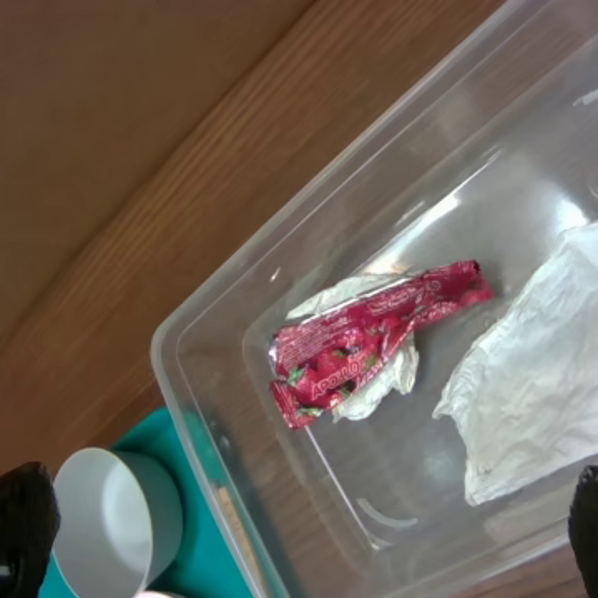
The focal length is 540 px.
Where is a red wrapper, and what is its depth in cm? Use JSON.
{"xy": [333, 349], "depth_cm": 31.5}
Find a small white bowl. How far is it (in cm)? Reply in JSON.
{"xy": [118, 539], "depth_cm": 45.8}
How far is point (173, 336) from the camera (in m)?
0.312
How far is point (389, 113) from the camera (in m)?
0.255
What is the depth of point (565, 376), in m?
0.276
